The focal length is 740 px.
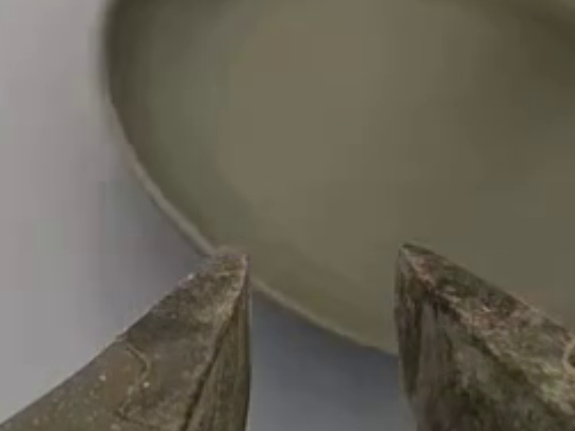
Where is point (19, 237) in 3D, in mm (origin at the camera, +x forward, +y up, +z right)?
(212, -6, -78)

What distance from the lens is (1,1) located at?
26.8 centimetres

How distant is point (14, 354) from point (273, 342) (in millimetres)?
69

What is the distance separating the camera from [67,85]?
0.818 ft

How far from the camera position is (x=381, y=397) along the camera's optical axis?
20.4 centimetres

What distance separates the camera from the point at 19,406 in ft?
0.607

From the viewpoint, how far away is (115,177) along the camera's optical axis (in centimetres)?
23.1

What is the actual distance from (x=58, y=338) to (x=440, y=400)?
0.440ft

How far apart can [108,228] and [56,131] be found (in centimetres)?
4.2

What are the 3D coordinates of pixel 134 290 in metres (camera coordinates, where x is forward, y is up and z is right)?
(0.210, -0.021, -0.043)

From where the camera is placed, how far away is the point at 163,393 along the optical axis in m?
0.065

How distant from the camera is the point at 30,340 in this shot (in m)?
0.195

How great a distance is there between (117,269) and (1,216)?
39mm

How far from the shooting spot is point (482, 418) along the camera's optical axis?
0.078 metres

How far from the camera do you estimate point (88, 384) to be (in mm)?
67

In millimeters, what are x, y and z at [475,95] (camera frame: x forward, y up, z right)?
(258, 42, 65)
